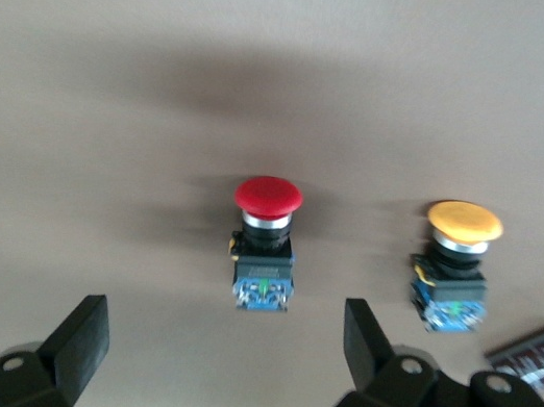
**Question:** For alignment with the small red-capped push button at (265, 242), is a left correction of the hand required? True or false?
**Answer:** false

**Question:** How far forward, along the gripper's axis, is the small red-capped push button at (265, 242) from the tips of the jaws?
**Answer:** Around 2.8 in to go.

